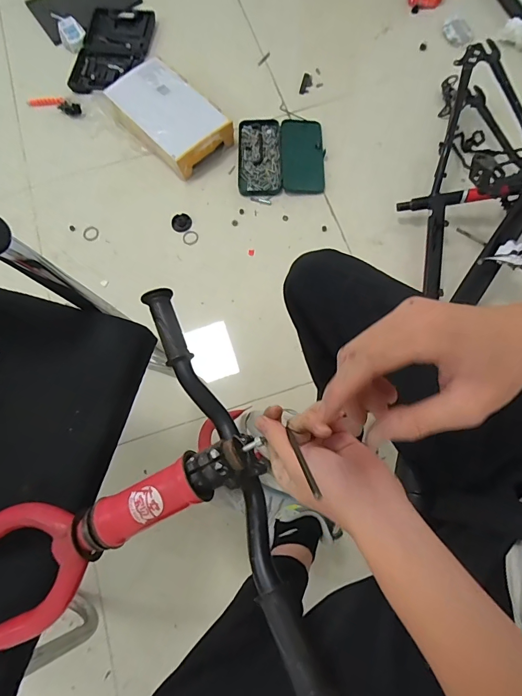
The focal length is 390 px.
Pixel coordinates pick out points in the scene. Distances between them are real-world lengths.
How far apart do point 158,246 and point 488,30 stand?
1.193 metres

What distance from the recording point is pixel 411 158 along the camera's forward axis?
1137 mm

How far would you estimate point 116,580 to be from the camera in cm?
81.8

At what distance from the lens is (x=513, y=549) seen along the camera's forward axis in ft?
1.171

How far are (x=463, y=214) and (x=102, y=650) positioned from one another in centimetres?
135.5

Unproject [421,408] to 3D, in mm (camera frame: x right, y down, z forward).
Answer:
(94, 35, 229)

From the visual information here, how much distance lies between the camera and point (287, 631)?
0.319 meters

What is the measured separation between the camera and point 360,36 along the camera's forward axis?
1215 mm

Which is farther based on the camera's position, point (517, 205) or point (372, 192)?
point (372, 192)

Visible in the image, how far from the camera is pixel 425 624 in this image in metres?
0.259

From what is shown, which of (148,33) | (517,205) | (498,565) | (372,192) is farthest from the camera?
(148,33)

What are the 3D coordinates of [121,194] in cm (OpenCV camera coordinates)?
(-39.6, -43.7, 110.9)

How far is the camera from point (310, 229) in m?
1.065

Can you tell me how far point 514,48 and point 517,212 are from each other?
627mm

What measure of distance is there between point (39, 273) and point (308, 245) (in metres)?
0.738

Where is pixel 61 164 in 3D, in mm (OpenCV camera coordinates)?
(-582, -537, 1138)

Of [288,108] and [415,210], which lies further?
[288,108]

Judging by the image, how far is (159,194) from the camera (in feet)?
3.580

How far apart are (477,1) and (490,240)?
809mm

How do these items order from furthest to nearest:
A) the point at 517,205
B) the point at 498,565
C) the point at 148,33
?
the point at 148,33
the point at 517,205
the point at 498,565

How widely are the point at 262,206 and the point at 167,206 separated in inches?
10.33

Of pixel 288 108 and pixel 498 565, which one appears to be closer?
pixel 498 565

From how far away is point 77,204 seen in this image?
1.101 meters
